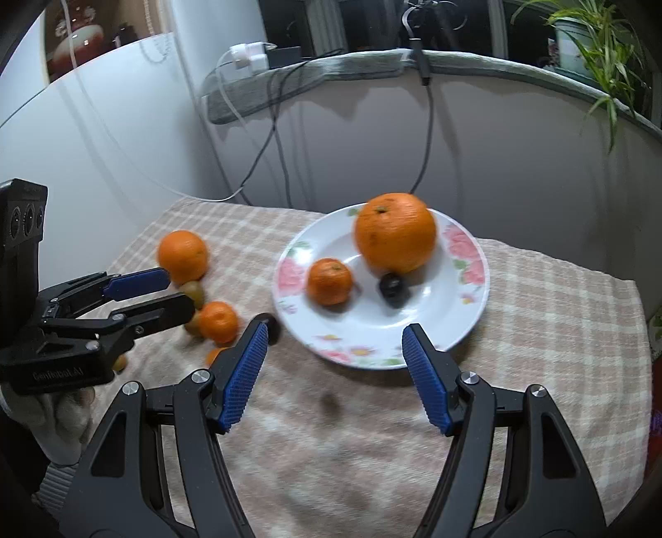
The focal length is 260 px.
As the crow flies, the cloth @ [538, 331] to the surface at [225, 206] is 44.4 cm.
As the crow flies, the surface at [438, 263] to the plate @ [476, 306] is 6.5 cm.
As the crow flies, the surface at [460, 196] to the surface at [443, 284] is 23.5 cm.
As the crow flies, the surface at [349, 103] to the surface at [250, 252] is 26.5 cm.
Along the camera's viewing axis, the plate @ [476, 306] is 15.7 cm out.
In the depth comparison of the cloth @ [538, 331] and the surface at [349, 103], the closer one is the cloth @ [538, 331].
